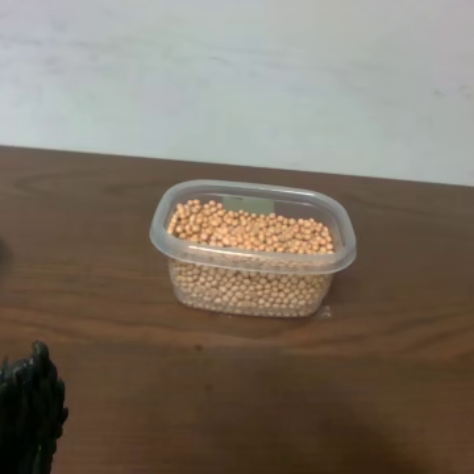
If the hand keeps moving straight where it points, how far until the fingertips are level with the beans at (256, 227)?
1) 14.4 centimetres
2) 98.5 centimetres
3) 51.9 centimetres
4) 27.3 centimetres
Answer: 4
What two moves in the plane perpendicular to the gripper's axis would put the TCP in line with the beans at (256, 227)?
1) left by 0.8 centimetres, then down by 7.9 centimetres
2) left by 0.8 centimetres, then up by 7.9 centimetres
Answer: 1
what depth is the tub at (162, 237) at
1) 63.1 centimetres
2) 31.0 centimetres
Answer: 2
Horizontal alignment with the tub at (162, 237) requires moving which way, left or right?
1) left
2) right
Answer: 1
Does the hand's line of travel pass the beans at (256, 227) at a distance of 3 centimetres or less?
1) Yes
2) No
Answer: 2
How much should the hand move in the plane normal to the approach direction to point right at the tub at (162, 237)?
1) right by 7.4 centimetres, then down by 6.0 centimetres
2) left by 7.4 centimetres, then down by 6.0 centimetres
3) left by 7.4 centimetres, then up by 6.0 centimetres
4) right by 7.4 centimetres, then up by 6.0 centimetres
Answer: 2
